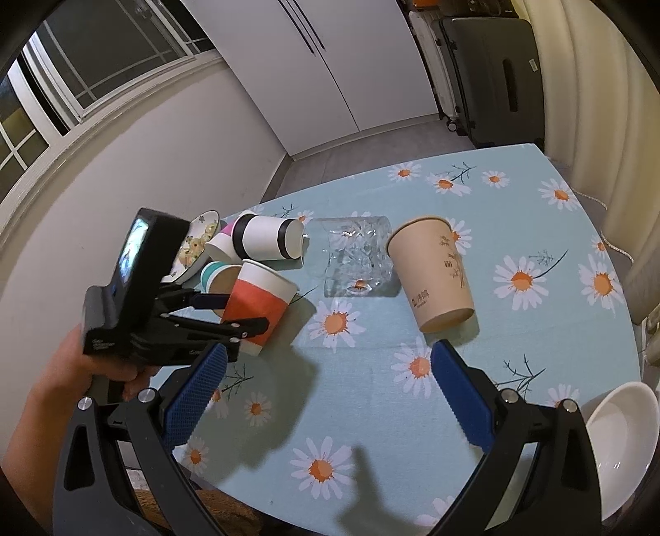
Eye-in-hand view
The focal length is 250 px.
Q: How much distance separates the camera from the surface at (x=399, y=288)?
1. 466 millimeters 2. 1519 millimeters 3. 842 millimeters 4. 258 millimeters
A: 4. 258 millimeters
Q: depth from camera for the surface at (x=450, y=167)
1. 326 millimeters 2. 547 millimeters
A: 1. 326 millimeters
Q: Measure how much further back the surface at (x=271, y=148) is relative to the surface at (x=482, y=136).
1. 6667 millimeters 2. 1415 millimeters 3. 3071 millimeters 4. 652 millimeters
A: 4. 652 millimeters
Q: What is the distance between the camera and the surface at (x=210, y=133)?
1. 572 millimeters 2. 988 millimeters 3. 331 millimeters
A: 2. 988 millimeters
Q: Report the depth value at the surface at (x=469, y=423).
1. 36 millimeters 2. 67 millimeters
A: 2. 67 millimeters
Q: how far is it the surface at (x=469, y=423) to the surface at (x=399, y=288)
1. 27 millimeters 2. 101 millimeters 3. 197 millimeters 4. 52 millimeters
A: 3. 197 millimeters
Q: For this image, is the surface at (x=321, y=437) less than 400 millimeters away from the camera?
1. Yes 2. No
A: 1. Yes
